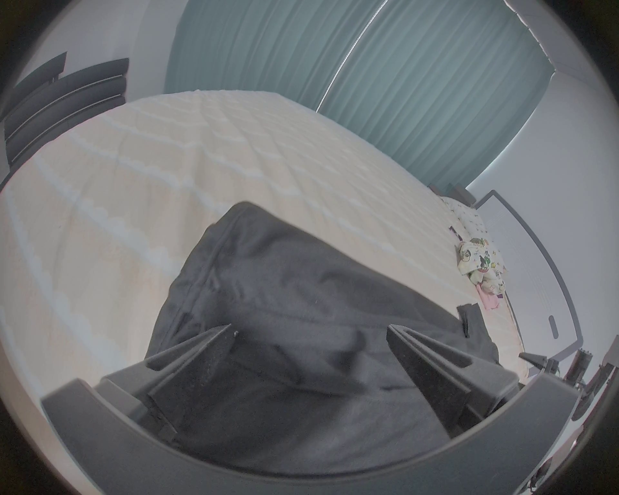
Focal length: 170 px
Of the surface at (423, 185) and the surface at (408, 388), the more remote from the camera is the surface at (423, 185).
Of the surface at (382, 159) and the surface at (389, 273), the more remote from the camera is the surface at (382, 159).
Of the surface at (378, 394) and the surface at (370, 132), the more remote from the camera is the surface at (370, 132).
